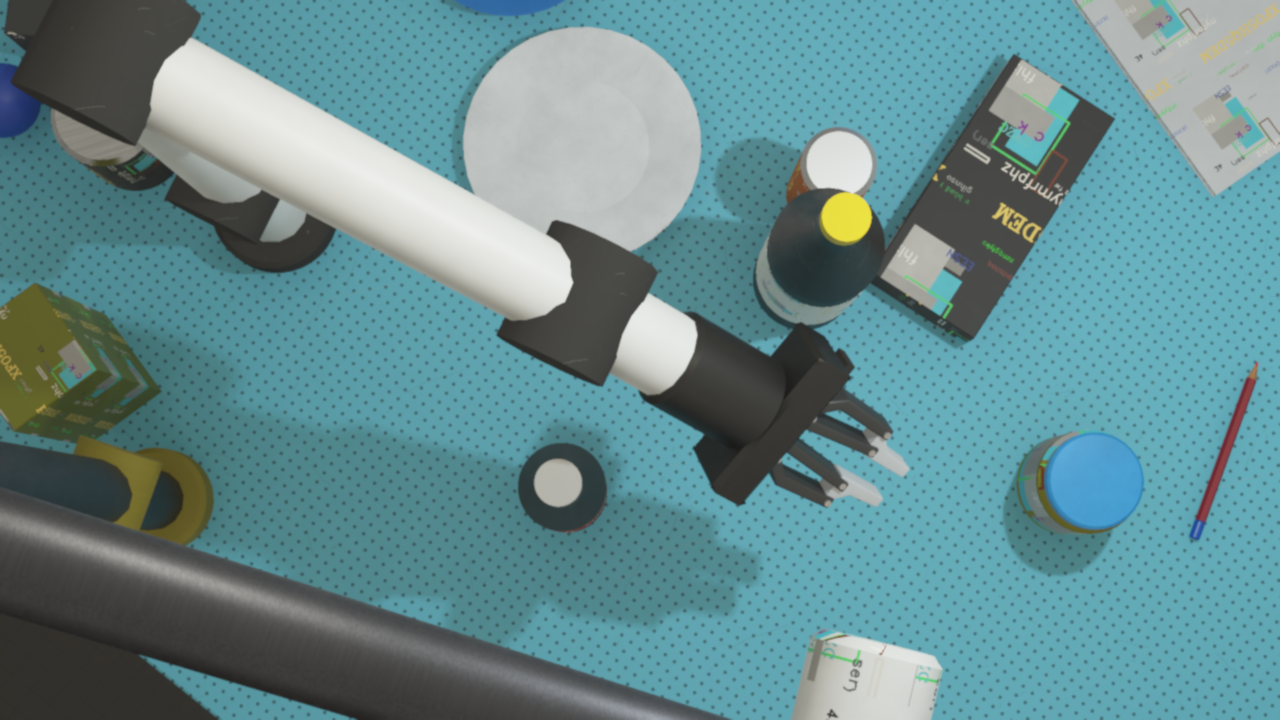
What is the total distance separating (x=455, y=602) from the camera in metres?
1.55

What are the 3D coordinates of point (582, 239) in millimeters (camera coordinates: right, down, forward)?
(-33, -68, 1192)

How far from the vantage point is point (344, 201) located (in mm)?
1118

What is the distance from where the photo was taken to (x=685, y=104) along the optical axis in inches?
61.93

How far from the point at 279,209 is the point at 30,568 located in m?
0.71

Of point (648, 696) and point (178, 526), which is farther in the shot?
point (178, 526)

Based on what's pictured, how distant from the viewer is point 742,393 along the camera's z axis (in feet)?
4.10

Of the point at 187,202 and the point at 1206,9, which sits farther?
the point at 1206,9

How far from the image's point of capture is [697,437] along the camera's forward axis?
1565mm

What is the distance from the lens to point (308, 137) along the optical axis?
109.9cm

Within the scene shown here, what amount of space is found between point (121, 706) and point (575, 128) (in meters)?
1.16

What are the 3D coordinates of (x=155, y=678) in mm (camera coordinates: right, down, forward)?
(-560, 368, 2430)

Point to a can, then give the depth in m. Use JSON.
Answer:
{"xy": [834, 163], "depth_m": 1.449}

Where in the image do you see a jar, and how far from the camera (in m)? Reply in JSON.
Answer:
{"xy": [1080, 483], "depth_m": 1.460}

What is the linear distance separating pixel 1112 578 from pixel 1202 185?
30.4 cm

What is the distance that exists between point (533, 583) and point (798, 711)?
422mm

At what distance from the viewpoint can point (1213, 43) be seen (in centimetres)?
158.6

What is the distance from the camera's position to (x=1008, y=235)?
1538mm

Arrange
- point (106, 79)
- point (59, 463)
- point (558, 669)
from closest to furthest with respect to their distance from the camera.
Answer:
point (558, 669), point (106, 79), point (59, 463)
